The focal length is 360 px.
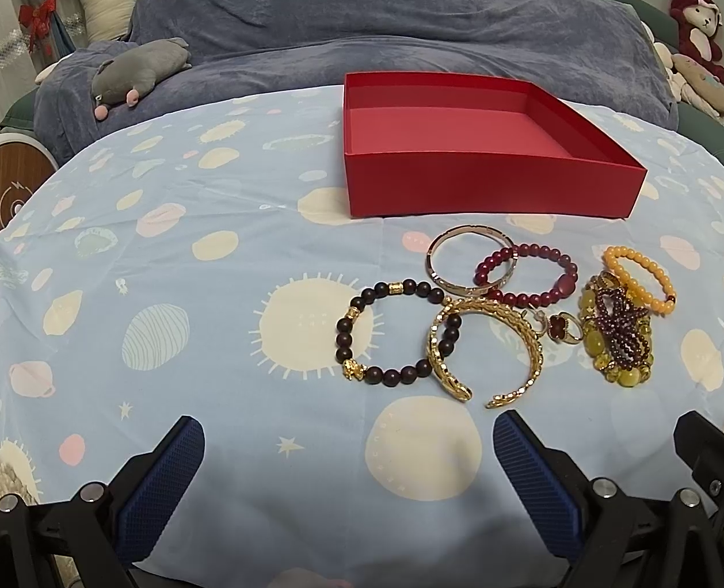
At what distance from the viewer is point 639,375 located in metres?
0.142

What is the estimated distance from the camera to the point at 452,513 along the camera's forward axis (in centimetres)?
11.7

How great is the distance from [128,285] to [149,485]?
0.624 ft

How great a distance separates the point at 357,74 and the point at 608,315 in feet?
1.195

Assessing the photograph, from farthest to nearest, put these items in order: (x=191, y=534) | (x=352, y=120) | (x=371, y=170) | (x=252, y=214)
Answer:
1. (x=352, y=120)
2. (x=252, y=214)
3. (x=371, y=170)
4. (x=191, y=534)

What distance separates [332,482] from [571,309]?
6.33 inches

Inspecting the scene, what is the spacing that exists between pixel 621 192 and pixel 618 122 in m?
0.364

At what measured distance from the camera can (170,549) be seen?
0.105m

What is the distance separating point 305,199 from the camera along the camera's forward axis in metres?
0.263

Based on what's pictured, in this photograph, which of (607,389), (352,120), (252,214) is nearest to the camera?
(607,389)

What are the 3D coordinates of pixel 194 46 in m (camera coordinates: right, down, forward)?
(-0.676, -1.048, 1.088)

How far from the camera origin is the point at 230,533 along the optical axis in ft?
0.368

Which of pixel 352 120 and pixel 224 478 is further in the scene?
pixel 352 120

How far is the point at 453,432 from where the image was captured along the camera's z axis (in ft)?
0.462

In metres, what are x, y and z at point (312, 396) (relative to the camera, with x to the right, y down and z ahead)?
(-0.022, 0.047, 0.155)

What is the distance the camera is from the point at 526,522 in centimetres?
11.0

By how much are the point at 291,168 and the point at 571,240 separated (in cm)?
23.9

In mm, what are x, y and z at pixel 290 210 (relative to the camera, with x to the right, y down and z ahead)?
(-52, -62, 254)

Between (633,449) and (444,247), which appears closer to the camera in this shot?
(633,449)

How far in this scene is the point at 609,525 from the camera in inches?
1.91

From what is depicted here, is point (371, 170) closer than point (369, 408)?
No

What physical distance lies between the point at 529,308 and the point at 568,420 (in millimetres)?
69

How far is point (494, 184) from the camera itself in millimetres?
222
